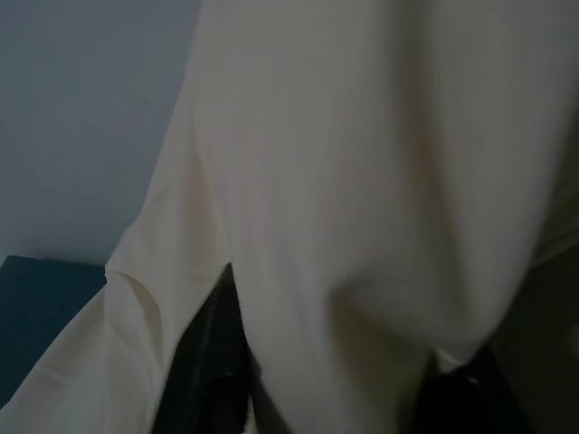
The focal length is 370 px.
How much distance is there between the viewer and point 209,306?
2.82 inches

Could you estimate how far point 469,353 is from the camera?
0.067 meters

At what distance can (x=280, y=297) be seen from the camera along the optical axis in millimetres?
69

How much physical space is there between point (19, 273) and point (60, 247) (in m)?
0.135

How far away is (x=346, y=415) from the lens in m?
0.060

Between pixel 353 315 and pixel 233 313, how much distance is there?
0.073 ft

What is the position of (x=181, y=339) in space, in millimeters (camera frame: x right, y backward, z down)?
(-21, -71, 25)

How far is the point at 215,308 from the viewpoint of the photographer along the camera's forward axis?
0.232 ft

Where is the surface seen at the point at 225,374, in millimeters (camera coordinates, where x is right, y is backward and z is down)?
(-11, -61, 27)

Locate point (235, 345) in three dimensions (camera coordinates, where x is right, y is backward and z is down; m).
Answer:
(-0.010, -0.065, 0.024)

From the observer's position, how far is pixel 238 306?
0.232 ft

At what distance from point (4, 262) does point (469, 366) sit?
1.111 m

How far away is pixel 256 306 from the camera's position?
0.232 feet

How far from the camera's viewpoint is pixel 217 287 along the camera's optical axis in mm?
74

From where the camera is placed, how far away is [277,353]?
0.066m

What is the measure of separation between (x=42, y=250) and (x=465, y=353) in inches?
41.16
